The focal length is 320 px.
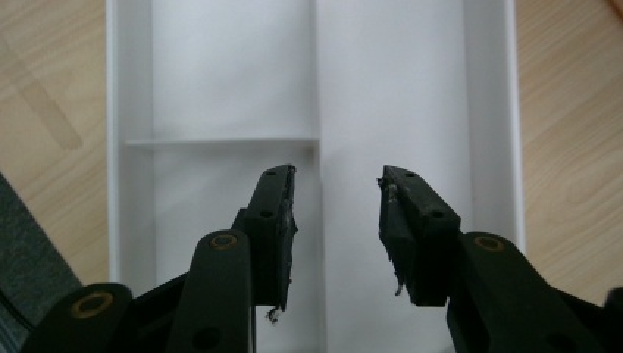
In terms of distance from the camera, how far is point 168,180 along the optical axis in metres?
0.146

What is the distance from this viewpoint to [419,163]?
0.152 m

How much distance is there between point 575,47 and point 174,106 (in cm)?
19.8

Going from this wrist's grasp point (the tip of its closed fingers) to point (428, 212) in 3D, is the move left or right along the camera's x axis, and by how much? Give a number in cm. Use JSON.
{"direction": "right", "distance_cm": 1.8}

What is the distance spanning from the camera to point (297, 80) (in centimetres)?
14.9

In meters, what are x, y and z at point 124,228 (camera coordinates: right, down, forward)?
(-0.073, 0.020, 0.123)

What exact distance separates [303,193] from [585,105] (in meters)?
0.149

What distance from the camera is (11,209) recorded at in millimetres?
720

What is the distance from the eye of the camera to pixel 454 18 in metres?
0.155

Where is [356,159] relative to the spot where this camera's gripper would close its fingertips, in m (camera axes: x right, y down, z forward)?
(0.011, -0.016, 0.037)

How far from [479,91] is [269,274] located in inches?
5.39

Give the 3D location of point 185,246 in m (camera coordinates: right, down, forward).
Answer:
(-0.058, 0.032, 0.147)

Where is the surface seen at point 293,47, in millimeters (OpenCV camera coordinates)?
(-9, -60, 149)

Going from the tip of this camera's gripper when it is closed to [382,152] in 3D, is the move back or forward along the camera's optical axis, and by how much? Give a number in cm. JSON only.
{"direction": "forward", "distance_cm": 3.8}

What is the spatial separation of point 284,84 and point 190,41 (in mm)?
47

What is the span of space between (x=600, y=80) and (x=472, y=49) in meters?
0.068

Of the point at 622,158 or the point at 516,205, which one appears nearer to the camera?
the point at 516,205

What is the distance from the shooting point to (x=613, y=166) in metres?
0.160

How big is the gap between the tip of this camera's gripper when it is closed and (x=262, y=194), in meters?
0.036

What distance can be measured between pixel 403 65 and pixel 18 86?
0.582ft

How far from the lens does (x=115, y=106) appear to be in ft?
0.391

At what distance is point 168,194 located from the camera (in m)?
0.146

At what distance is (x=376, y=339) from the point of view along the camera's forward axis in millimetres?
150
